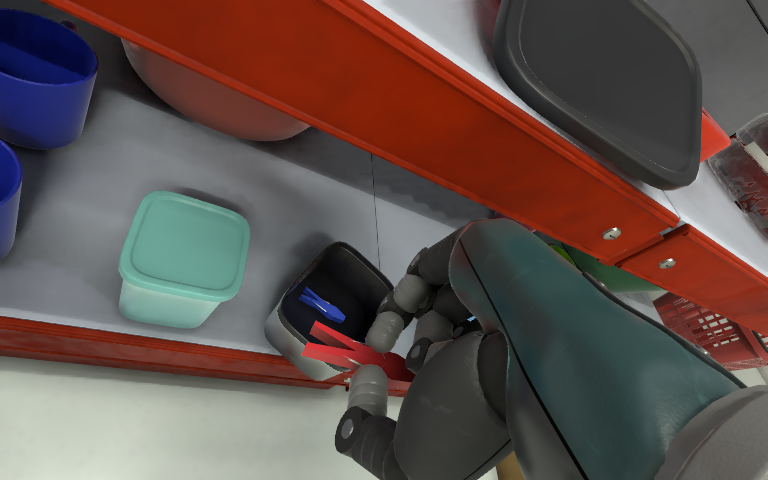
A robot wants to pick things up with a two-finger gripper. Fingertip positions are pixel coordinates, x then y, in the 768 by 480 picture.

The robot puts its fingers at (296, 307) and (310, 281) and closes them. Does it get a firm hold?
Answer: No

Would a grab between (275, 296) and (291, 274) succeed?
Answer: No

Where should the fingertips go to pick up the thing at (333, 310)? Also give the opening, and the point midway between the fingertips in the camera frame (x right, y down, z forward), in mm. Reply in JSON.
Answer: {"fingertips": [[314, 321], [325, 297]], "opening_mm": 35, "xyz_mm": [-71, 77, 435]}

